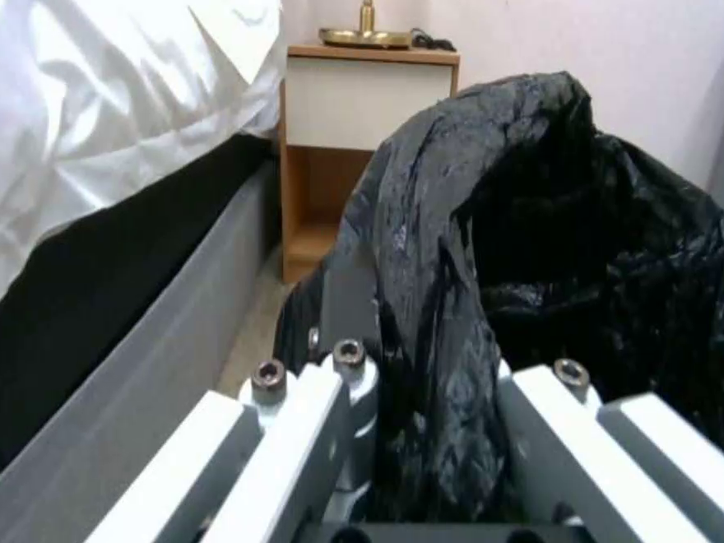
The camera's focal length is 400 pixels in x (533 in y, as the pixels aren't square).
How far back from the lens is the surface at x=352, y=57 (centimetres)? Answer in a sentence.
By my estimate, the surface at x=352, y=57 is 86.5 cm from the camera.

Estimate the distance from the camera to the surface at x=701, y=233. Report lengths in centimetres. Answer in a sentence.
Relative to the camera, the surface at x=701, y=233 sits at a depth of 19.1 cm.

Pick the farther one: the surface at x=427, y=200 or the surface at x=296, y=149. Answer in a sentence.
Between the surface at x=427, y=200 and the surface at x=296, y=149, the greater distance from the camera belongs to the surface at x=296, y=149.

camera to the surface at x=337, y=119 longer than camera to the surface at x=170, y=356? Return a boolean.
True

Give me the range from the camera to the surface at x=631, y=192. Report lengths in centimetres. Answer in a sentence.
From the lens, the surface at x=631, y=192 is about 19.3 cm away.

